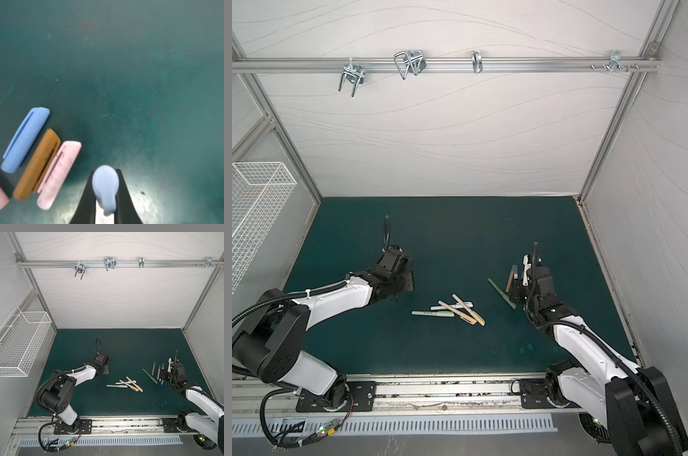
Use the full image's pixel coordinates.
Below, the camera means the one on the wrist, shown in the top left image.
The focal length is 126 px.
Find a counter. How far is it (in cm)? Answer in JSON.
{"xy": [139, 77], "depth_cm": 15.2}
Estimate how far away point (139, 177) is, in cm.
13.8
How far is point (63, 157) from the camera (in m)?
0.116
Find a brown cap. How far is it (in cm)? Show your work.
Pixel: (37, 164)
Opposite edges: (29, 161), (47, 171)
Size in the image = sqrt((47 - 29)^2 + (171 - 161)^2) = 21 px
Real size: about 1.7 cm
Depth = focal length * real size / size in the image = 126 * 1.7 / 21 = 10.2 cm
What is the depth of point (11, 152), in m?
0.110
